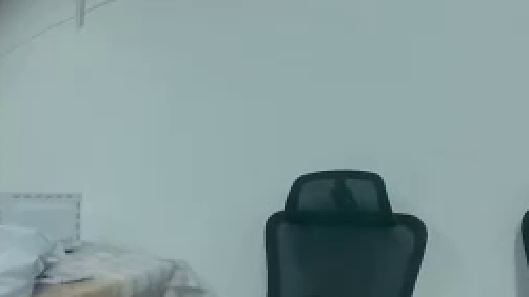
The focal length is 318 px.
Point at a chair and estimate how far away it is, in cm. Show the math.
Location: (346, 247)
Edges: (267, 227), (422, 261)
Size in the image = sqrt((422 - 267)^2 + (261 - 227)^2) = 159 px
True size: about 50.5 cm
Distance = focal length * true size / size in the image = 318 * 50.5 / 159 = 101.0 cm
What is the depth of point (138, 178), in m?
1.425
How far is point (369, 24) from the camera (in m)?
1.093
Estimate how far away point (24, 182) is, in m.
1.834
